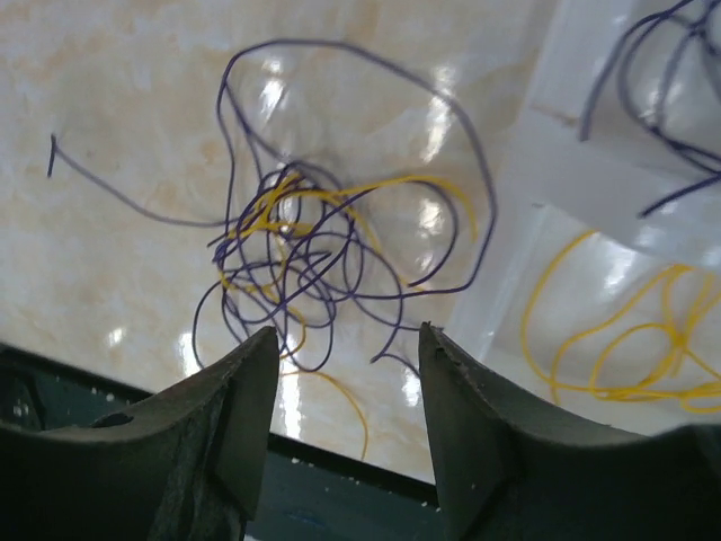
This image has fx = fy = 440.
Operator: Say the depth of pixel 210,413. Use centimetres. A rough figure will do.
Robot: 8 cm
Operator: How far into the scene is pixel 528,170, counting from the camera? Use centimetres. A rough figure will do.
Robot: 16 cm
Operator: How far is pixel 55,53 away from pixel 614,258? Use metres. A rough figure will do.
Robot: 0.33 m
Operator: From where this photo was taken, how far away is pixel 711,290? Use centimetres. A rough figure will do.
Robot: 19 cm
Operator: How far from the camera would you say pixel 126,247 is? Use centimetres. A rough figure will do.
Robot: 31 cm
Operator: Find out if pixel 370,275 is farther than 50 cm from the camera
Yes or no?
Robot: No
